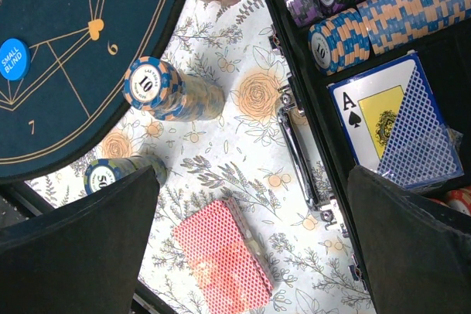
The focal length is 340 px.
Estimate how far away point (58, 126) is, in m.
0.38
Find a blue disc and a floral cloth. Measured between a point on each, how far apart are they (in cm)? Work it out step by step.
Blue disc: pixel (15, 51), depth ≈ 39.7 cm
Floral cloth: pixel (224, 155), depth ≈ 31.6 cm
Difference in the image plane ≈ 28.4 cm
Depth difference = 39.7 - 31.6 = 8.1 cm
Total distance = sqrt(difference in the image plane^2 + depth difference^2) = sqrt(28.4^2 + 8.1^2) = 29.5 cm
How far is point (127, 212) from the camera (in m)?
0.11
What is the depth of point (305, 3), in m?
0.24
